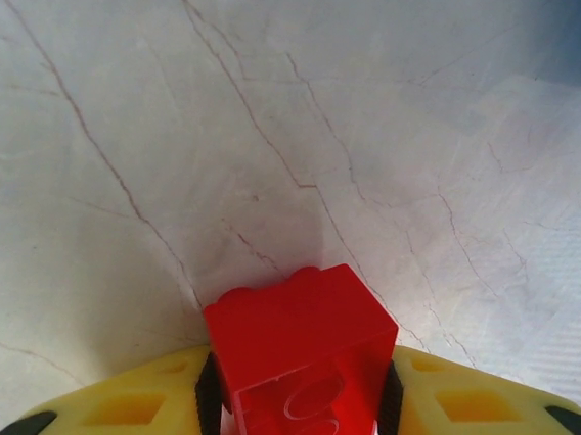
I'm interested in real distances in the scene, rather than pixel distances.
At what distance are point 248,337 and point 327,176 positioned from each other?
0.033 metres

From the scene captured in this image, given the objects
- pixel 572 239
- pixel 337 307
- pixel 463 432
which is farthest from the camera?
pixel 572 239

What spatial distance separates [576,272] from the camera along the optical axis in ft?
0.501

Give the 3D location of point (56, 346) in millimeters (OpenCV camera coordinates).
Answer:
(-42, 23, 72)

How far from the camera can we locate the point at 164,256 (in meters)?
0.072

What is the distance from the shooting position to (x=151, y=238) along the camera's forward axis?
68 millimetres

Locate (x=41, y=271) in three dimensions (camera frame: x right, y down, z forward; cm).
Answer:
(-3.9, 0.9, 6.3)

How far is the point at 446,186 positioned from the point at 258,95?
0.173 ft

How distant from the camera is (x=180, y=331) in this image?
83 millimetres

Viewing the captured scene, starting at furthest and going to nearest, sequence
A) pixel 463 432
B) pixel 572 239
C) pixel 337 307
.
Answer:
1. pixel 572 239
2. pixel 337 307
3. pixel 463 432

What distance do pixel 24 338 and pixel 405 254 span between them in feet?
0.269

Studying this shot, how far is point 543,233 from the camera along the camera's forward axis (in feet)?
0.409

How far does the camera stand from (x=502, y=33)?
0.247 ft

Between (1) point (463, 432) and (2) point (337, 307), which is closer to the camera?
(1) point (463, 432)

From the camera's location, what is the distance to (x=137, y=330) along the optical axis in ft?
0.256

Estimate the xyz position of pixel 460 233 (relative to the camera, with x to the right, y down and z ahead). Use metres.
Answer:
(0.045, 0.004, 0.106)

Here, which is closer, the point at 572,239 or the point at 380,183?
the point at 380,183

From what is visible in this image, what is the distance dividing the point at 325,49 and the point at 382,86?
0.014 metres

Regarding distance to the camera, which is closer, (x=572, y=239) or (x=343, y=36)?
(x=343, y=36)

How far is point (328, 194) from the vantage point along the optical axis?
7.9 cm

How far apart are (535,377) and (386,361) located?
0.582ft

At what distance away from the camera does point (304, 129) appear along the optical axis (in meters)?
0.069

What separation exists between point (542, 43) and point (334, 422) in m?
0.089
